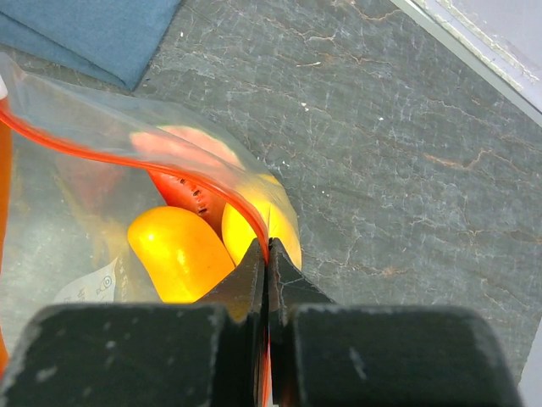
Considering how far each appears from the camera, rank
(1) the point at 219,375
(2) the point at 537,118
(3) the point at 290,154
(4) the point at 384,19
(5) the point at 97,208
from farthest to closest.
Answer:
1. (2) the point at 537,118
2. (4) the point at 384,19
3. (3) the point at 290,154
4. (5) the point at 97,208
5. (1) the point at 219,375

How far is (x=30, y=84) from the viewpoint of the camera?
0.323 meters

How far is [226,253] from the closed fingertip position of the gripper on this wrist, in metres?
0.130

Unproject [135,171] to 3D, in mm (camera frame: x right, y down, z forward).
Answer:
(-140, -34, 341)

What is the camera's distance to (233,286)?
0.091 m

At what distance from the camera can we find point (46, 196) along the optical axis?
0.324m

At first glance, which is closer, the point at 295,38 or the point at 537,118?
the point at 295,38

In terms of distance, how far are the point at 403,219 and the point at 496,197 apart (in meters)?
0.167

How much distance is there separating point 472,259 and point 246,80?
15.35 inches

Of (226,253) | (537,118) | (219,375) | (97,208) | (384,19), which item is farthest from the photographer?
(537,118)

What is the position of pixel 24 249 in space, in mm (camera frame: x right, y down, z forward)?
(-237, 43, 315)

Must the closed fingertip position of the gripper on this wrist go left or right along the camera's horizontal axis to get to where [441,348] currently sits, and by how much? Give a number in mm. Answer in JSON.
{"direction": "right", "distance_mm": 18}

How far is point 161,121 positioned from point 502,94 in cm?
50.2

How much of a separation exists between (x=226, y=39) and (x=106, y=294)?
311mm

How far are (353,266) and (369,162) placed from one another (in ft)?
0.443

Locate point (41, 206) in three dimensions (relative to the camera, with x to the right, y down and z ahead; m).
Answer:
(-0.225, 0.002, 0.322)

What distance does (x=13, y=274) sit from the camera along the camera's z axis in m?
0.311

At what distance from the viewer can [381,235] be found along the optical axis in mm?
424

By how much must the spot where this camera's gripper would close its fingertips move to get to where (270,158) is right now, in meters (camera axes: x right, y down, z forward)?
(0.002, -0.072, 0.241)

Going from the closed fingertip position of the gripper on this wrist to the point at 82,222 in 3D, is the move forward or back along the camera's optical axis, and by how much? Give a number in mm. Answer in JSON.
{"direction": "forward", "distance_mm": 181}

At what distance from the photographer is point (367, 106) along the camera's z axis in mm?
433

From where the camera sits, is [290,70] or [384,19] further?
[384,19]

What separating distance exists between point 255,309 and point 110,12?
39.0 centimetres

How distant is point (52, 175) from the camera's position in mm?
327

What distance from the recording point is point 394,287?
0.424m

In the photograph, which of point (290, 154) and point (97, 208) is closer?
point (97, 208)

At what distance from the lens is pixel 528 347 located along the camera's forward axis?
479 mm
